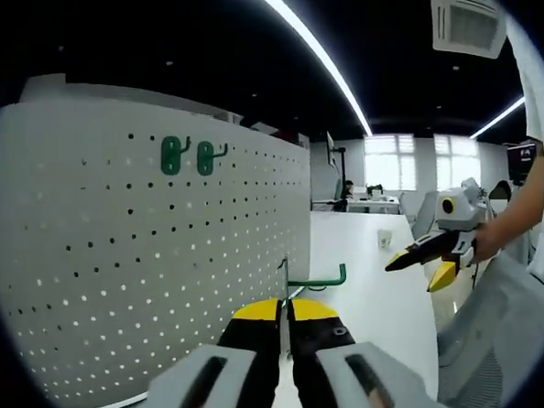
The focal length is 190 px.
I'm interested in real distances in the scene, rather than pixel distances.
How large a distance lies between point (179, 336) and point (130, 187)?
19.9 centimetres

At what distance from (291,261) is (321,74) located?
317.8cm

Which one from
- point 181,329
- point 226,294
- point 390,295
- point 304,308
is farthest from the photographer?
point 390,295

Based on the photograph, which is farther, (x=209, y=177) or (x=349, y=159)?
(x=349, y=159)

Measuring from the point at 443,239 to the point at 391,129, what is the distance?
5.807 metres

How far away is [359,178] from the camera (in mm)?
5168

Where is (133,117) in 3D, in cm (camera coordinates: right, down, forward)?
(-14.8, -9.2, 15.0)

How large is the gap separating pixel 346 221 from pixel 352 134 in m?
4.635

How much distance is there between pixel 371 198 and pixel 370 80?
236.6cm

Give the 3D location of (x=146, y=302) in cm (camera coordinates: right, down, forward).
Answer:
(-14.6, 11.1, 16.6)

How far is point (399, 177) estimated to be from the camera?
4.675 metres

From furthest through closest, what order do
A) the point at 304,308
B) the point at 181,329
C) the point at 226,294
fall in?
the point at 226,294
the point at 181,329
the point at 304,308

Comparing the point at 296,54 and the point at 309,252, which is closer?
the point at 309,252

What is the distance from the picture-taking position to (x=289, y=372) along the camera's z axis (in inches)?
8.34

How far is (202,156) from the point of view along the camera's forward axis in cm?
23.4

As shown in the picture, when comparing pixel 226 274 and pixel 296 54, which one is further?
pixel 296 54

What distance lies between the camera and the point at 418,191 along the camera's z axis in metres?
4.418

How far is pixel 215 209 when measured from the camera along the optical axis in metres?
0.257

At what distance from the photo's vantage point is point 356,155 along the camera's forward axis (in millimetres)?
5195

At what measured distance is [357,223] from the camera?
1338 mm

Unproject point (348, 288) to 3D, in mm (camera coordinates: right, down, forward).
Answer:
(207, 231, 464)

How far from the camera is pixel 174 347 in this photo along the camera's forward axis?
184 millimetres

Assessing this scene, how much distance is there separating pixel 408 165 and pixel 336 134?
92.33 inches
